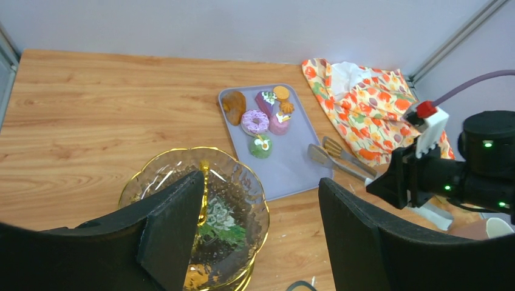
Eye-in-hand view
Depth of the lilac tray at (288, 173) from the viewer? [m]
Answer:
The lilac tray at (288, 173) sits about 0.615 meters away.
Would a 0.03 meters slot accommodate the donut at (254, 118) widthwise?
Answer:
no
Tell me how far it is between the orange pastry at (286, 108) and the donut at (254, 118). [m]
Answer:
Roughly 0.107 meters.
